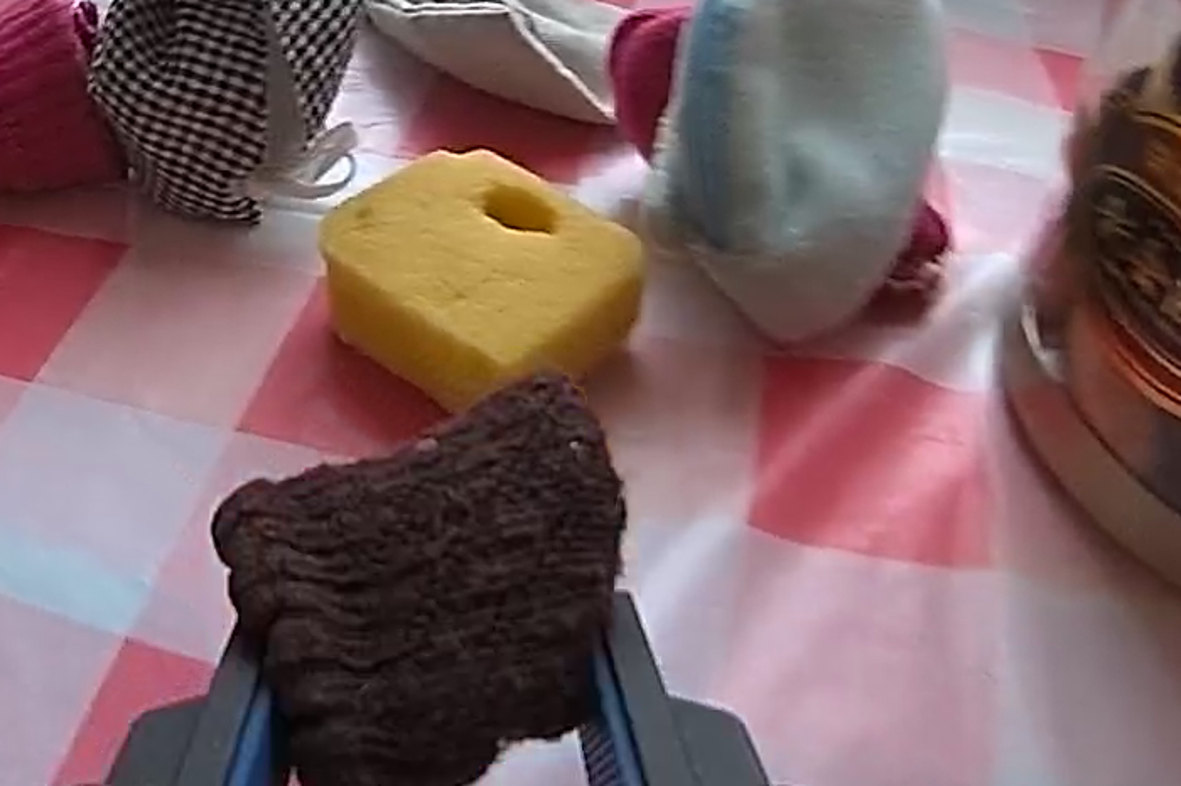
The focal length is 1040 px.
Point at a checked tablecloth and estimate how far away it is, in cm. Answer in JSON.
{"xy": [930, 742], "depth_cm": 16.9}
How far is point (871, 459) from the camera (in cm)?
21.6
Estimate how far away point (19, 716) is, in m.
0.179
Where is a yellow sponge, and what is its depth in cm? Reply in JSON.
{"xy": [473, 285], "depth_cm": 21.7}
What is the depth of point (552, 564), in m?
0.108
